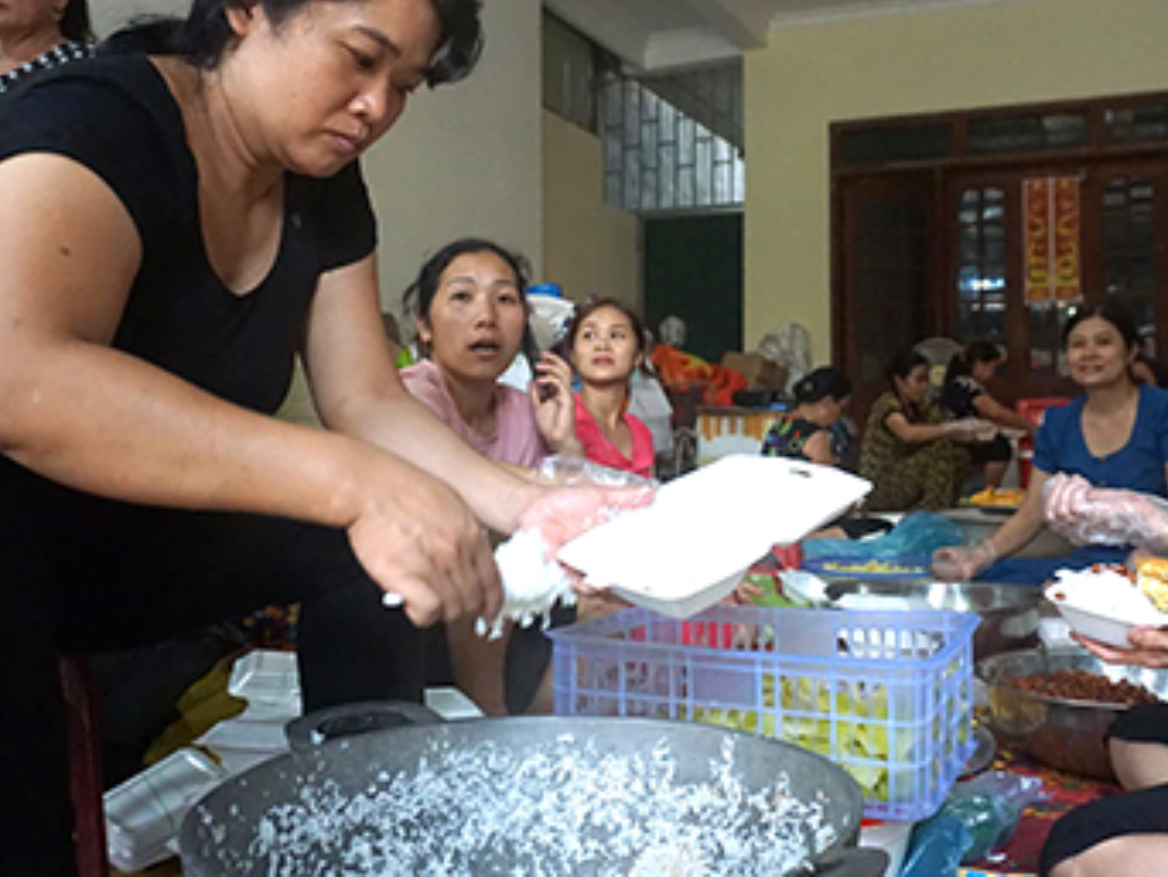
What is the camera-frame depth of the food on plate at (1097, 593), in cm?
124.5
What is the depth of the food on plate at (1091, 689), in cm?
188.7
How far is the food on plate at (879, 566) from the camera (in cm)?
284.2
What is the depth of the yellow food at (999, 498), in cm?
448.8
